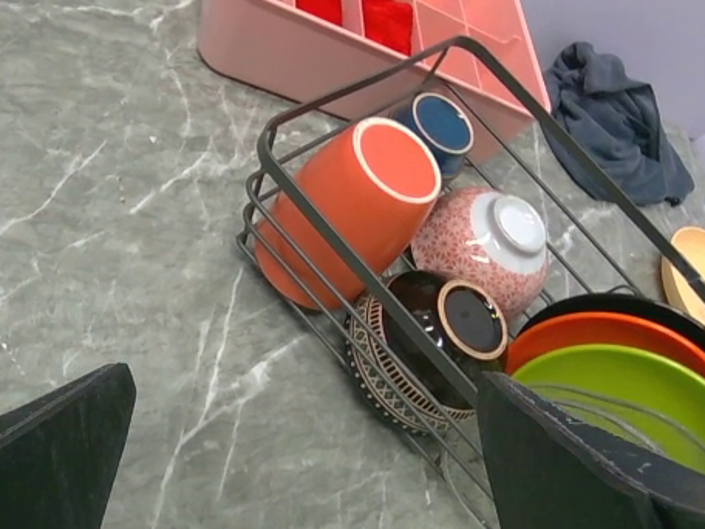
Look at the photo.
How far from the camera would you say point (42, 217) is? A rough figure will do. 0.35m
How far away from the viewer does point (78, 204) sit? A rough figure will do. 0.37m
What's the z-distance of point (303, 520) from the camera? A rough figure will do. 0.34m
